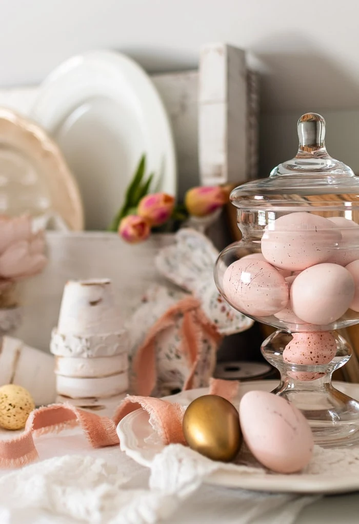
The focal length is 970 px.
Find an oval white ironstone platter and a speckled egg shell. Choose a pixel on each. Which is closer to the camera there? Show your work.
Oval white ironstone platter: pixel (107, 127), depth ≈ 107.4 cm
Speckled egg shell: pixel (275, 431), depth ≈ 65.0 cm
Comparison: 65.0 < 107.4
Closer to the camera: speckled egg shell
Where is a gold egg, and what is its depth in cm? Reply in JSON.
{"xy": [213, 427], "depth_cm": 67.0}
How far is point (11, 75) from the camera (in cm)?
117.5
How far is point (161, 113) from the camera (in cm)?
100.5
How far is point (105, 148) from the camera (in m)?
1.083
